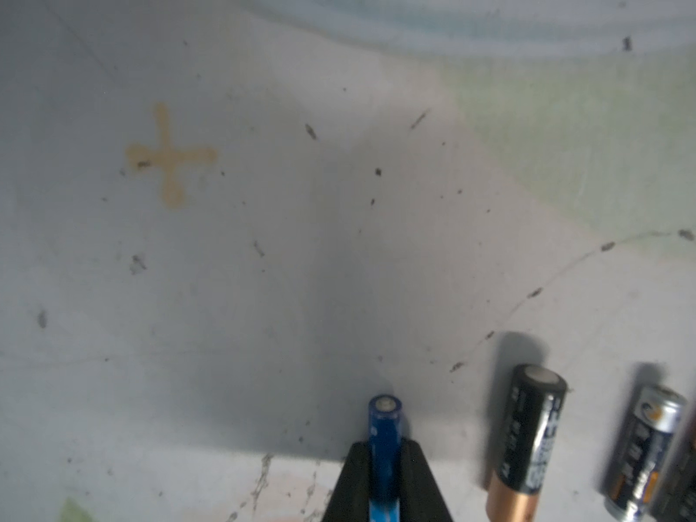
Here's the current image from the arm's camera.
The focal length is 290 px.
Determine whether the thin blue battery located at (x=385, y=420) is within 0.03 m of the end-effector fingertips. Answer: Yep
